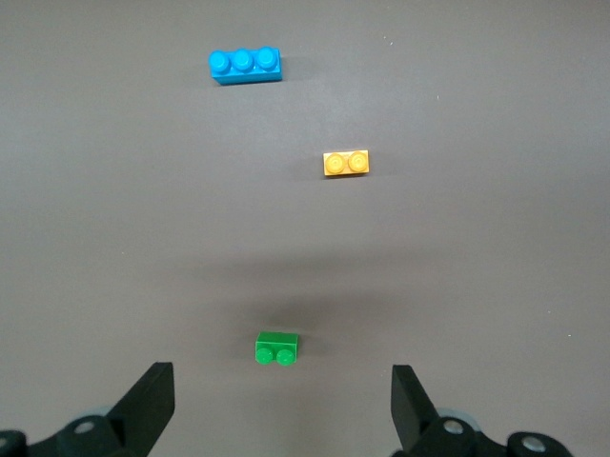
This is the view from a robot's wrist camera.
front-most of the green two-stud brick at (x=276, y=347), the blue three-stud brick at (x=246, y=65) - The blue three-stud brick.
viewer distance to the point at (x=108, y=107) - 54.9 centimeters.
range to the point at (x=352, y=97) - 53.9 centimeters.
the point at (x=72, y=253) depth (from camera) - 58.7 centimeters.
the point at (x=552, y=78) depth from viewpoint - 52.8 centimeters.
